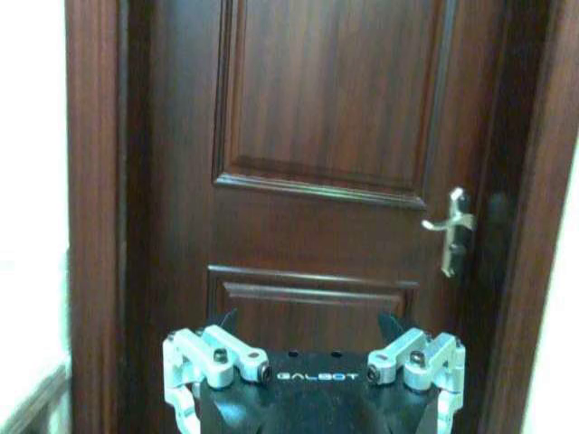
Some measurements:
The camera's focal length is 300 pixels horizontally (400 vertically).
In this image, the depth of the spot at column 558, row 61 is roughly 50.4 centimetres.
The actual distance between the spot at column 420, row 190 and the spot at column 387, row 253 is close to 12.2 centimetres.
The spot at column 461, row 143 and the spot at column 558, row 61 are 17.3 centimetres apart.
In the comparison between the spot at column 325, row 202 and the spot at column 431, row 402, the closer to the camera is the spot at column 431, row 402.
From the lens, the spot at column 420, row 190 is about 61.9 centimetres away.
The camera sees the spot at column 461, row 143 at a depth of 61.6 centimetres.
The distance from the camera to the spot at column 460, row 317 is 65.7 centimetres.
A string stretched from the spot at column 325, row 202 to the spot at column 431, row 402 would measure 48.5 centimetres.
